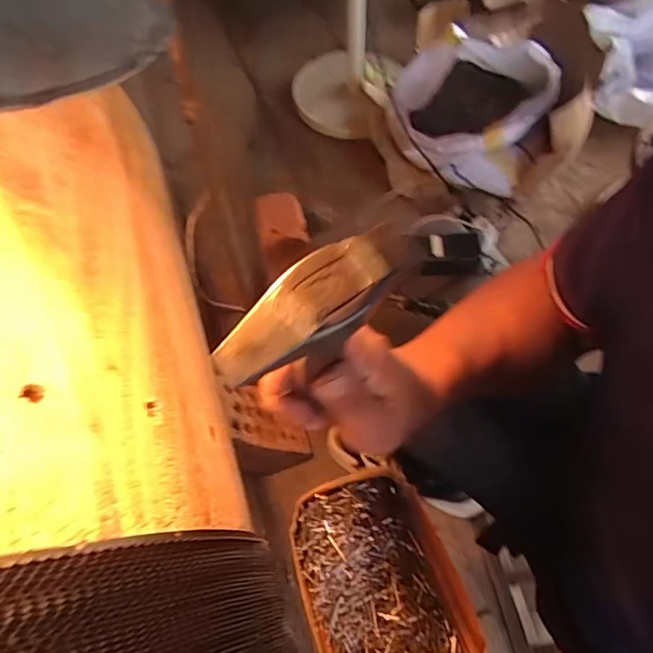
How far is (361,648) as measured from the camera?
1.389ft

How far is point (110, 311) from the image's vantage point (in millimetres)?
401

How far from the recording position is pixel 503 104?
1259 millimetres

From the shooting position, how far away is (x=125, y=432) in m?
0.349

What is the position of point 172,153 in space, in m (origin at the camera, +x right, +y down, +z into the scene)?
(-0.367, -0.414, 1.201)

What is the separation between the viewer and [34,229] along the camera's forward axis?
37.7 cm

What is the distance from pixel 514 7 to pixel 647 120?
22.43 inches

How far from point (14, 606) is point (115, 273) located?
0.263m

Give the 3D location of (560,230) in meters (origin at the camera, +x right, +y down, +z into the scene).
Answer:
(0.548, -0.224, 1.175)

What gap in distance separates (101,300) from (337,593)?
31.7cm

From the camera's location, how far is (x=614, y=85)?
3.807 ft

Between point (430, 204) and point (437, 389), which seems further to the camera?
point (430, 204)

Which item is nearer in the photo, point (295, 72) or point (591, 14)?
point (591, 14)

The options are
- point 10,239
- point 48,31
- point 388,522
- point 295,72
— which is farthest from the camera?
point 295,72

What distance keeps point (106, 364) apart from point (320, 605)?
27.2cm

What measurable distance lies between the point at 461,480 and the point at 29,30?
0.551 metres

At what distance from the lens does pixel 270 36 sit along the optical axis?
127.4 centimetres

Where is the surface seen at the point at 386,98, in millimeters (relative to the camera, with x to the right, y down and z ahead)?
(154, -588, 1297)

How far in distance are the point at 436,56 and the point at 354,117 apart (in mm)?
237

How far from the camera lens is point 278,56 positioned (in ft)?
4.375

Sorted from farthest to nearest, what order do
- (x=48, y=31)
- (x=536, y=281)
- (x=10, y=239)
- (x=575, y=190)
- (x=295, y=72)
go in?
(x=295, y=72) > (x=575, y=190) > (x=536, y=281) > (x=10, y=239) > (x=48, y=31)

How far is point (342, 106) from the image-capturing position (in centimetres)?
131.2

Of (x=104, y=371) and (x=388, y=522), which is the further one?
(x=388, y=522)
